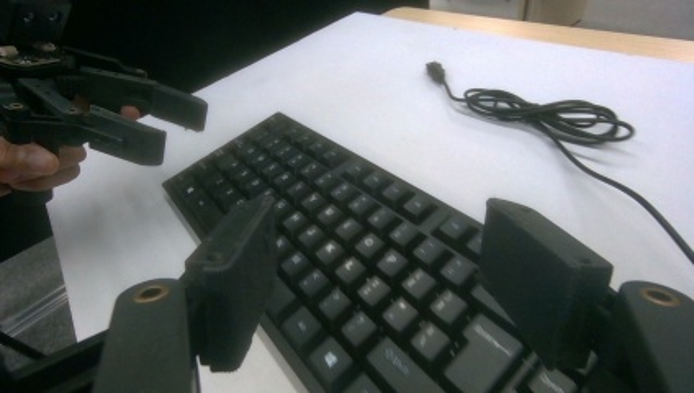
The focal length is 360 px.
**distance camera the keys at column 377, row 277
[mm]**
191 mm, roughly.

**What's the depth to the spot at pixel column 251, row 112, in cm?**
It's 40.3 cm away.

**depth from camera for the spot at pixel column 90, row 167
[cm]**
Roughly 37.9 cm.

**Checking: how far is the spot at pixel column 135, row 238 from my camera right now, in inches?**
I'd estimate 11.2 in.

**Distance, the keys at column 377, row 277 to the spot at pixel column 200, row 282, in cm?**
They're about 13.4 cm apart.

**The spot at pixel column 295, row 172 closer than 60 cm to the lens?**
Yes

